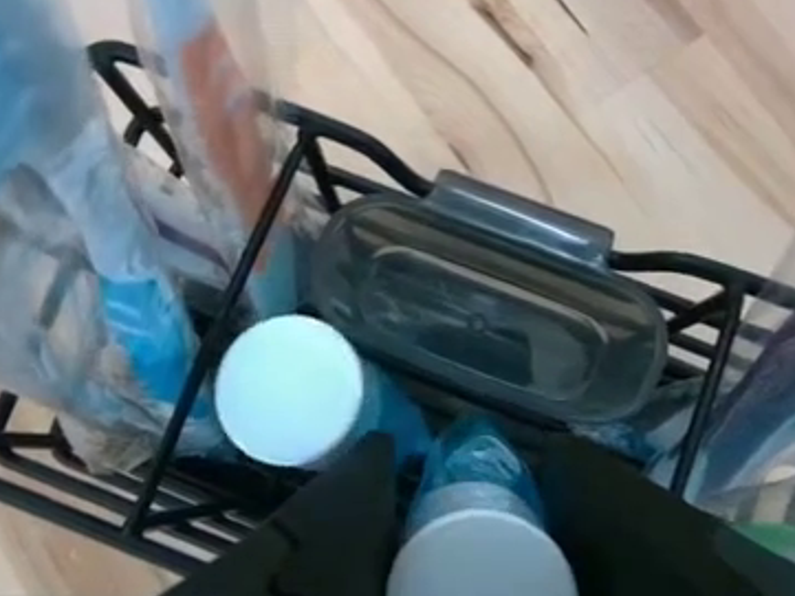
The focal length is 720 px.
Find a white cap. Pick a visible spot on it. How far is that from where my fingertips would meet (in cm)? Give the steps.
Where the fingertips would meet: at (473, 460), depth ≈ 10.9 cm
White cap: at (293, 368), depth ≈ 9.8 cm
Ahead = object depth − fingertip depth = 9.8 − 10.9 = -1.1 cm
Right of the fingertips ≈ -2.6 cm
Down from the fingertips ≈ -1.4 cm
Straight-line distance = √(ahead² + right² + down²) = √((-1.1)² + (-2.6)² + (-1.4)²) = 3.2 cm
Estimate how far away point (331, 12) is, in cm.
22.8
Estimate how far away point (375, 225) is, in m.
0.120
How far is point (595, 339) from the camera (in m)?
0.117
